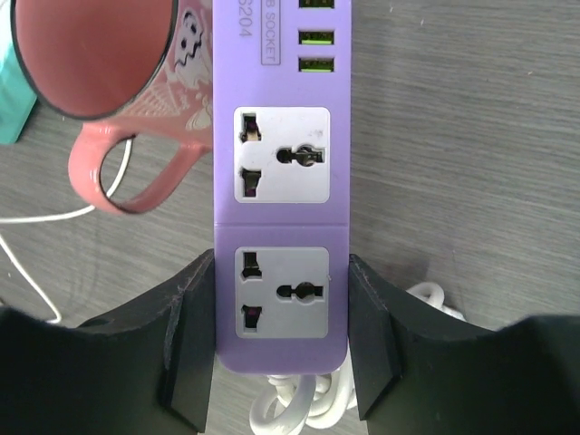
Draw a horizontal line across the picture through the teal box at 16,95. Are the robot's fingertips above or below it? below
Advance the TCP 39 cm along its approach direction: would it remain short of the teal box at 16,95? nope
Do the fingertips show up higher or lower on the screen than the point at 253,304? higher
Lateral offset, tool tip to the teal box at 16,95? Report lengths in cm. left: 21.6 cm
